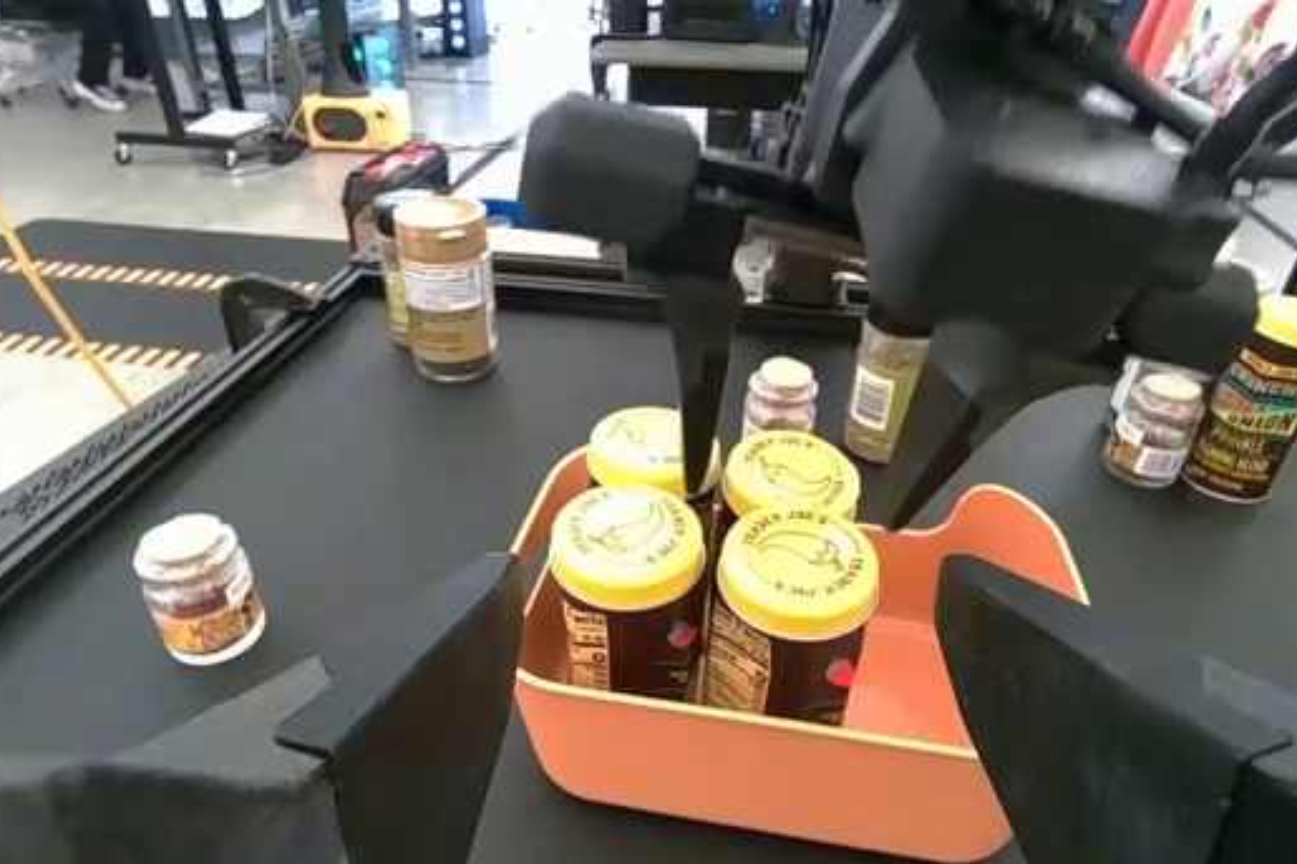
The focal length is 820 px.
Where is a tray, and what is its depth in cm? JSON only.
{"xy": [875, 784], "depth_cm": 25.1}
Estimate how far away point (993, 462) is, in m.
0.500
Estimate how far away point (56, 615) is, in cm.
37.4
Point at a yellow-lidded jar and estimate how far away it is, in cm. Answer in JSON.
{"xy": [628, 537], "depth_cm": 26.0}
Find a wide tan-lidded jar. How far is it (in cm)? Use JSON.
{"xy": [441, 248], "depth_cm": 50.9}
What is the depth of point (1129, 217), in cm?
13.7
